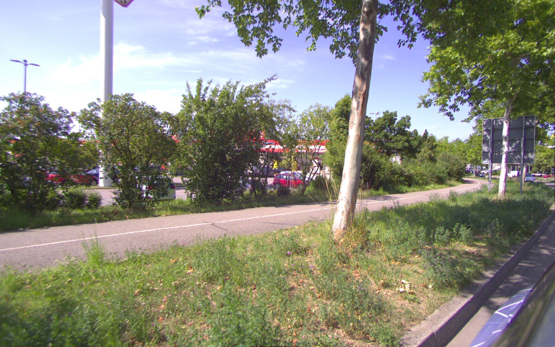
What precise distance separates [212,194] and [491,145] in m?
20.1

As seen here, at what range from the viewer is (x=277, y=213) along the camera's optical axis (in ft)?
31.1

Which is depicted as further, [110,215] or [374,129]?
[374,129]

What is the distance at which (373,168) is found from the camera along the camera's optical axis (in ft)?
62.8

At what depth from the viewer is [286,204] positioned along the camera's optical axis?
11.9 metres

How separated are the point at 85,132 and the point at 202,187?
4.52 meters

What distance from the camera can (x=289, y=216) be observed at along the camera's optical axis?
8839mm

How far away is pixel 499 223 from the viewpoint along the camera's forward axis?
260 inches

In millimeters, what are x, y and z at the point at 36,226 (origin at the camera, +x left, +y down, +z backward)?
(5658, 1293, -6837)

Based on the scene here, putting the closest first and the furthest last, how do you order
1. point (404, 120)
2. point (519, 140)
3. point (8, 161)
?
point (8, 161) < point (519, 140) < point (404, 120)

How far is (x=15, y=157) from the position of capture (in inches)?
306

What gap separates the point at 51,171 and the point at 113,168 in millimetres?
2036

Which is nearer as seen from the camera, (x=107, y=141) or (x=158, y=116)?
(x=107, y=141)

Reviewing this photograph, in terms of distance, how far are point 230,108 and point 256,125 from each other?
7.22 feet

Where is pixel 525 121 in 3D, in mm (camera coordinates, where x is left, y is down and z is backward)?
(-16875, -3143, -19221)

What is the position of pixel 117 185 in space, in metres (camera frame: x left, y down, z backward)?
(5.32, 0.51, -9.76)

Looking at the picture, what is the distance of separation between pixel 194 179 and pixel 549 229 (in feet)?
38.5

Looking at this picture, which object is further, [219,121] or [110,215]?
[219,121]

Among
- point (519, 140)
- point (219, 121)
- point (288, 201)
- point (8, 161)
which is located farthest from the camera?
point (519, 140)

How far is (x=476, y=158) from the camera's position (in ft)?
208

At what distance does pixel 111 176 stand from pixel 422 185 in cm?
2336

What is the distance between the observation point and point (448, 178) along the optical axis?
3273 cm

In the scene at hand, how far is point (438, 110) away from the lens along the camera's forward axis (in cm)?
1762
